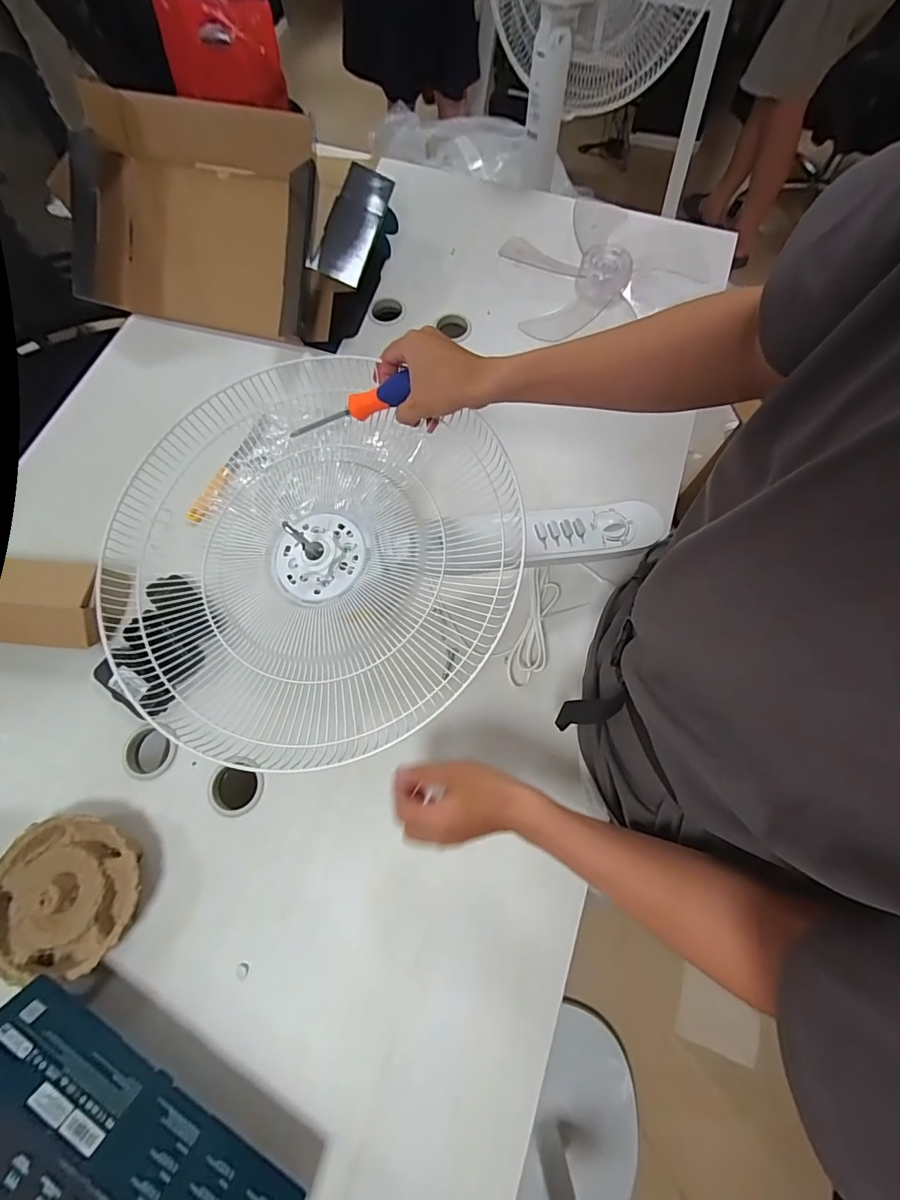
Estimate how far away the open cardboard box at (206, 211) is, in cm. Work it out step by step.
Opposite edges: (67, 184), (313, 223)
Real size ≈ 41.1 cm
Apparent size = √((313 - 67)² + (223 - 184)²) = 249 px
Focal length ≈ 470 px
Distance from the camera = focal length × real size / apparent size = 470 × 41.1 / 249 = 77.6 cm
